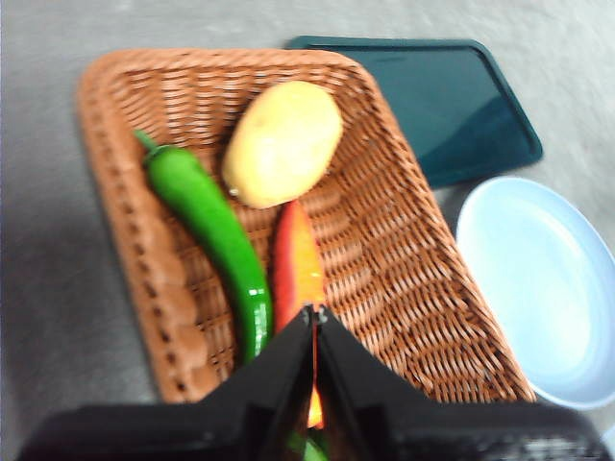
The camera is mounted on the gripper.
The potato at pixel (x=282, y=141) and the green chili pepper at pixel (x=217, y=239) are 6.8 centimetres apart.
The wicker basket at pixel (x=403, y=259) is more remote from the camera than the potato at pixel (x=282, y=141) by 4.8 centimetres.
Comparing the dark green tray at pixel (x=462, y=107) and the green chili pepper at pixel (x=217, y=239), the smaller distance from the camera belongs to the green chili pepper.
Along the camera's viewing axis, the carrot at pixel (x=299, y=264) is 26.1 centimetres out.
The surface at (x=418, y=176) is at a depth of 29.9 centimetres.
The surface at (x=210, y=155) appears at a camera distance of 30.1 centimetres.
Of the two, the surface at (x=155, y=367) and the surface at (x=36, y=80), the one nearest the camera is the surface at (x=155, y=367).
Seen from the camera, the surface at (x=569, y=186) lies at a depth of 47.4 centimetres.
